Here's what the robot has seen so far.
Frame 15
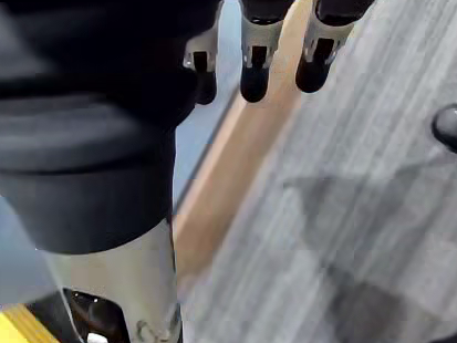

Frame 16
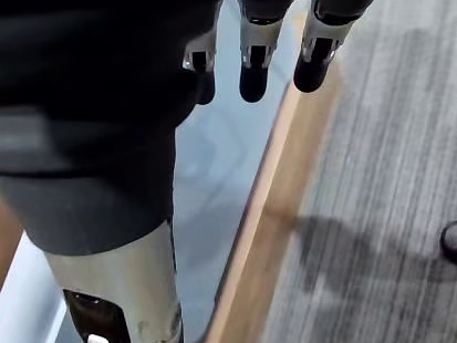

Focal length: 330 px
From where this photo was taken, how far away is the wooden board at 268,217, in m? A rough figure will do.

around 0.48m

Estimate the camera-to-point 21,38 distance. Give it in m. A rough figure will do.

around 0.04m

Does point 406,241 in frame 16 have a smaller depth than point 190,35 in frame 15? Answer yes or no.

no

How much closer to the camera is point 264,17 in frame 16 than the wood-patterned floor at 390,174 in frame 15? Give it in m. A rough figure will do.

0.42m

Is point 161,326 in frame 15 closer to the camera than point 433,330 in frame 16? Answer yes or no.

yes

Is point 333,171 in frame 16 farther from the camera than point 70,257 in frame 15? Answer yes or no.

yes

